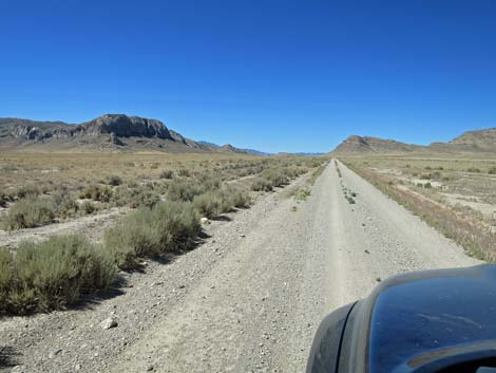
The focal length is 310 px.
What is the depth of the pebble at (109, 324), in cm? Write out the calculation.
Opposite edges: (100, 326), (116, 320)
True span ≈ 22.7 cm
Apparent span = √((116 − 100)² + (326 − 320)²) = 17 px
Depth = focal length × true span / apparent span = 310 × 22.7 / 17 = 413.9 cm
